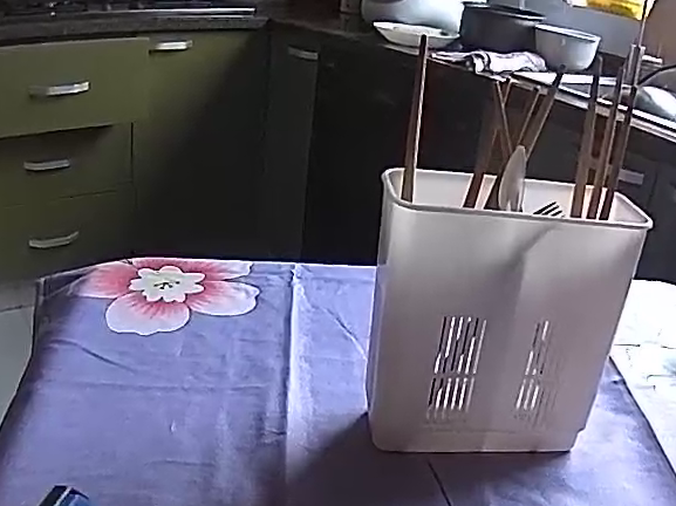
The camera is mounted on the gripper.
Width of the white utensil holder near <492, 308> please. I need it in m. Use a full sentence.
The real-world width of the white utensil holder near <492, 308> is close to 0.139 m.
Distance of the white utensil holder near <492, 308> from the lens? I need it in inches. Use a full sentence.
The white utensil holder near <492, 308> appears at a camera distance of 15.1 in.
